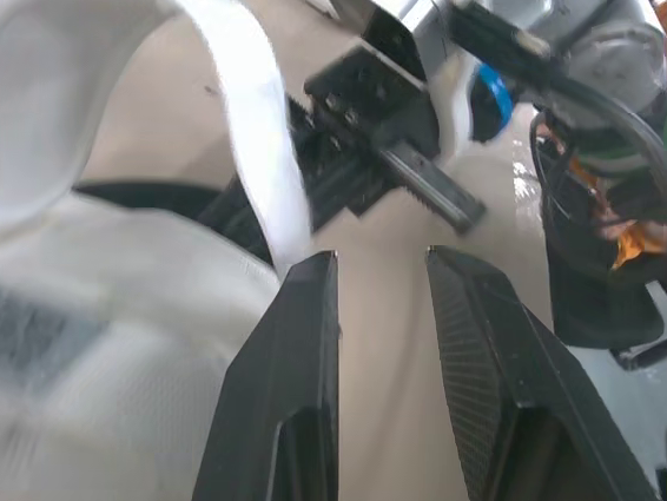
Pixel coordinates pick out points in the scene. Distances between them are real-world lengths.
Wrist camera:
As the crow flies, the spot at [403, 15] to the spot at [631, 122] is 2.7 inches.
From where the picture was taken, the spot at [403, 15] is about 4.6 inches away.
The distance between the lens and the spot at [275, 208] is 4.2 inches.
Comparing the spot at [417, 348] and the spot at [575, 147], the more distant object is the spot at [575, 147].
Looking through the camera, the spot at [516, 209] is about 13.7 inches away.
From where the picture was taken, the spot at [631, 122] is about 4.9 inches away.
The camera sees the spot at [585, 169] at a depth of 11.4 inches.
